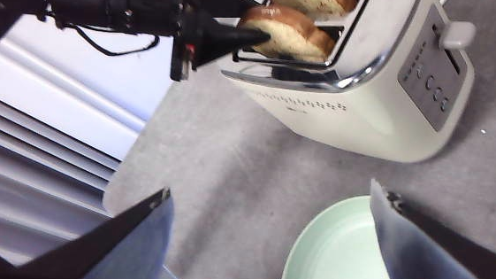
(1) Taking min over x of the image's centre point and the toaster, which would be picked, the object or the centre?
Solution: the centre
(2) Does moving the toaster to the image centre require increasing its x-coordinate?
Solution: no
